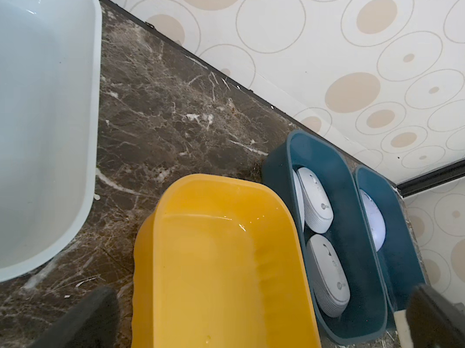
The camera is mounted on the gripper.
gripper lateral delta to the yellow bin at [225, 337] ... left by 3 cm
the yellow bin at [225, 337] along-axis offset from the jaw tips ... 10 cm
the yellow bin at [225, 337] up/down from approach axis (gripper frame) ... down by 20 cm
